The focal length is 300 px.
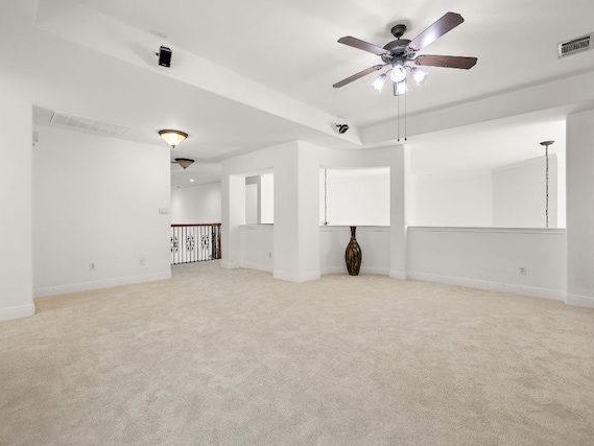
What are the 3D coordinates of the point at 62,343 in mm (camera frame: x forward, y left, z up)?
(2876, 2193, -1124)

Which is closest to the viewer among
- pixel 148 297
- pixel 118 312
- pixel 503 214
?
pixel 118 312

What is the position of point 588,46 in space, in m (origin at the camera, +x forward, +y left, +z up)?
(2.89, -2.92, 1.77)

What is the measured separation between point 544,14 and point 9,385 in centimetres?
505

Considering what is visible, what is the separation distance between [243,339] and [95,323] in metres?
1.83

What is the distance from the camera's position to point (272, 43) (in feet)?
9.72

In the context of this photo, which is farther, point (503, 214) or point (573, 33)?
point (503, 214)

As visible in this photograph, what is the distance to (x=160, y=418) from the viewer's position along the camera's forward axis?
1.76m

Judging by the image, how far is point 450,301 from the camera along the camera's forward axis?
4130 mm

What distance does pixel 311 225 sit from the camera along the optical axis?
5724mm

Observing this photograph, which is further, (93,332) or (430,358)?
(93,332)

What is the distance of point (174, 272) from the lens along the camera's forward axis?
22.4 feet

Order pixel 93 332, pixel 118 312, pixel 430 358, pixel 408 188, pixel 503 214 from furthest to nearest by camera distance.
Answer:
pixel 503 214, pixel 408 188, pixel 118 312, pixel 93 332, pixel 430 358

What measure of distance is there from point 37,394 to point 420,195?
36.4 ft

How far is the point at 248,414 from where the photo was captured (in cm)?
178

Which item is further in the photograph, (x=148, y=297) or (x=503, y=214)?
(x=503, y=214)

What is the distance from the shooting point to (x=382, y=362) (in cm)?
235

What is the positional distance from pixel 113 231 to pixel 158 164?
4.91 feet

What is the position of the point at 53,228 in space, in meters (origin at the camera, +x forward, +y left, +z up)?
(4.78, 3.78, -0.08)

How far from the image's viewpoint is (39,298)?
457cm

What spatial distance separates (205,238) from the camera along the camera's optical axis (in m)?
9.13

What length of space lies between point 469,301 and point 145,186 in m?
5.84

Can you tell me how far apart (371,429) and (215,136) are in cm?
484
